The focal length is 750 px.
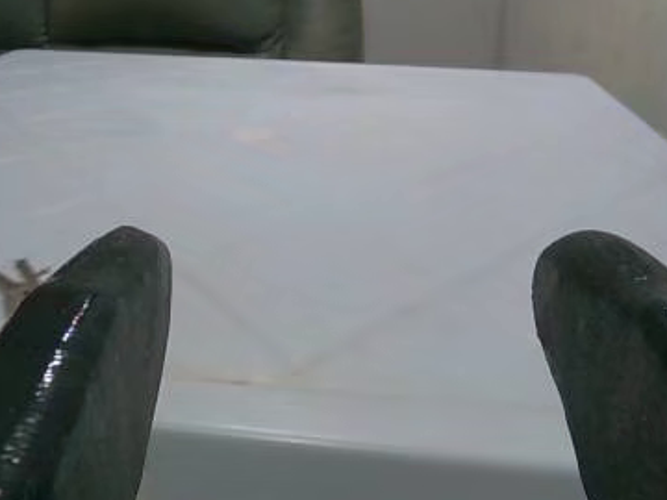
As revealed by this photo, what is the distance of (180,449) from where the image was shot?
0.257 m

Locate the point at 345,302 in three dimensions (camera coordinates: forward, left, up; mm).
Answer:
(346, -5, -24)

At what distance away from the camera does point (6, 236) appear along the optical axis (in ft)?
1.282

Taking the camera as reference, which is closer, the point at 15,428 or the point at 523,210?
the point at 15,428

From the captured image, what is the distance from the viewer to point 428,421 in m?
0.264

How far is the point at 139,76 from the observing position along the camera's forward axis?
81.8 centimetres

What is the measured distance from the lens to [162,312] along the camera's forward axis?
0.097m

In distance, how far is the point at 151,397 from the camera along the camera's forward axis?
9.1cm

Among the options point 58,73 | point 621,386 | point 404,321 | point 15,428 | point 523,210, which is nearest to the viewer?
point 15,428

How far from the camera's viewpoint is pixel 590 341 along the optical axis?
0.088 meters

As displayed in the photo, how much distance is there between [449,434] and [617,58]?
93.2 centimetres

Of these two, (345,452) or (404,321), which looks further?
(404,321)

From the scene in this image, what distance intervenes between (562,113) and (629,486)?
28.65 inches

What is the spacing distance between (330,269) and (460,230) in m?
0.098

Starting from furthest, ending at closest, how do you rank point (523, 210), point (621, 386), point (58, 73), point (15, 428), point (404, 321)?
1. point (58, 73)
2. point (523, 210)
3. point (404, 321)
4. point (621, 386)
5. point (15, 428)

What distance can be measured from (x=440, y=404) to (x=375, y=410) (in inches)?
0.94

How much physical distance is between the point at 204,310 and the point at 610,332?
0.262m

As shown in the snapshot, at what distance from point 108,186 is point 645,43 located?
30.15 inches

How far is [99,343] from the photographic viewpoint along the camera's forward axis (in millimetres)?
69

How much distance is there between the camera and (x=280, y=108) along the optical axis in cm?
73.1

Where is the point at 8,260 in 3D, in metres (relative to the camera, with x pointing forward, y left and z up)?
(0.362, 0.160, -0.005)

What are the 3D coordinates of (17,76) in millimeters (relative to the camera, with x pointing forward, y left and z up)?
(795, 345, 190)

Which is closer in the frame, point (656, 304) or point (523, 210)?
point (656, 304)
